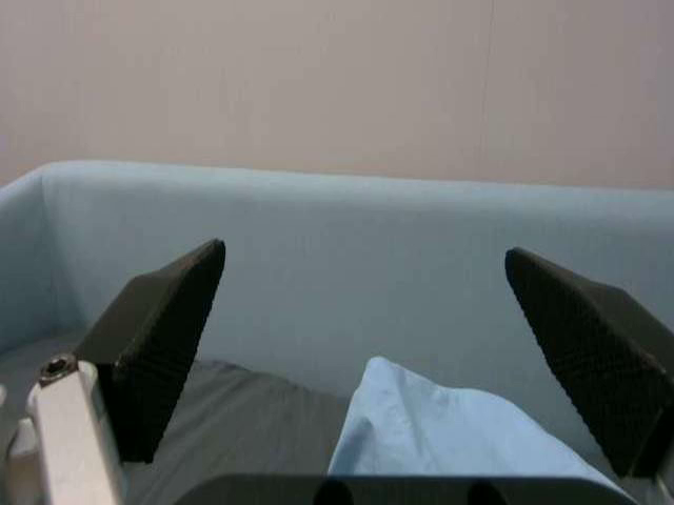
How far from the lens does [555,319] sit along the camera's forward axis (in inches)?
3.91

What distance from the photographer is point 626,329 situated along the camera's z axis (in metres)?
0.078

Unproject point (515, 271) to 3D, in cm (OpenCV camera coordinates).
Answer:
(6.3, 0.5, 11.8)

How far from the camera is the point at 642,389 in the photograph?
7.2 cm

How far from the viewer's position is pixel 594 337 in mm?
85

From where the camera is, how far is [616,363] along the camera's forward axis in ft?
0.258

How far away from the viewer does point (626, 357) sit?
2.99 inches

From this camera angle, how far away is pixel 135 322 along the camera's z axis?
8.2cm

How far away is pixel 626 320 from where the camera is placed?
81 millimetres

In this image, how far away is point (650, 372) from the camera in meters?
0.071

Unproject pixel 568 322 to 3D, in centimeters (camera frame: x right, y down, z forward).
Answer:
(6.5, 1.4, 9.4)
